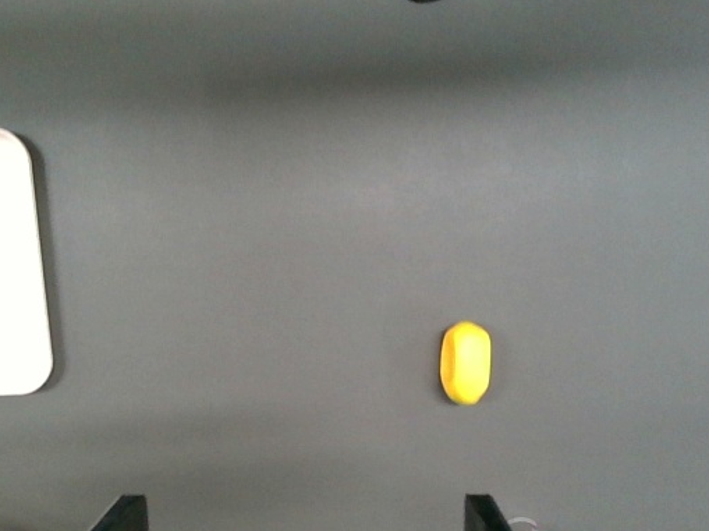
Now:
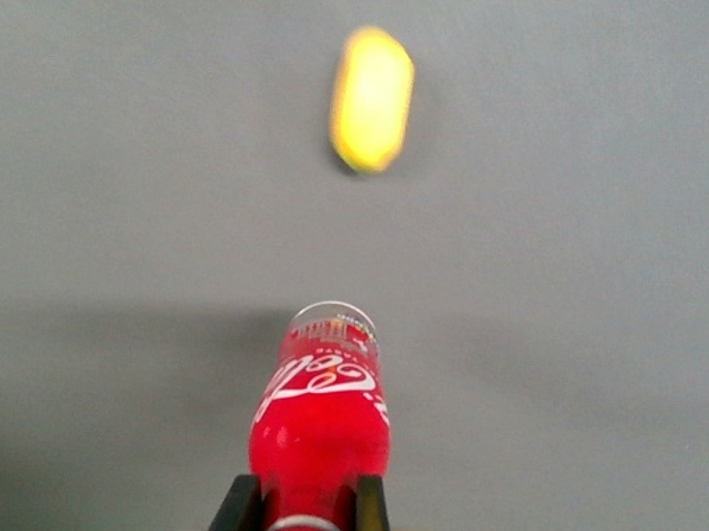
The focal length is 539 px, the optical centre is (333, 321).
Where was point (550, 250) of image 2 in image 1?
[599, 434]
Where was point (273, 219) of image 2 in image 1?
[405, 441]
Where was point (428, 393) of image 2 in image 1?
out of view
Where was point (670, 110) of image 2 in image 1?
[661, 335]
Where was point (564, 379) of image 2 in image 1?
[628, 524]
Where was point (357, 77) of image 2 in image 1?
[459, 356]
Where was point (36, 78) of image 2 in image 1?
[244, 373]
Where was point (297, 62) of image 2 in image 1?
[412, 341]
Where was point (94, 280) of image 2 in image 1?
[282, 498]
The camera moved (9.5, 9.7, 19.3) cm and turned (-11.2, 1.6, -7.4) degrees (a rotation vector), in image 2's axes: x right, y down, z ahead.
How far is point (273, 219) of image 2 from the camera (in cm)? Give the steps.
Match in image 1: (405, 441)
Lens distortion: small
With the camera's turn undone = (405, 441) rotated by (11.2, -1.6, 7.4) degrees = (379, 341)
Disparity in y = 341 - 219 = 122 px
Pixels from centre = 341 - 321 = 20 px
Depth = (focal length × move down - pixels from centre × move ahead) / disparity = (539 × 9.7 - 20 × 19.3) / 122 = (5228.3 - 386) / 122 = 4842.3 / 122 = 39.7 cm
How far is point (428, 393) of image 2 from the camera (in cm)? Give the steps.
Match in image 1: out of view, so can't triangulate
Estimated depth ≈ 44.8 cm
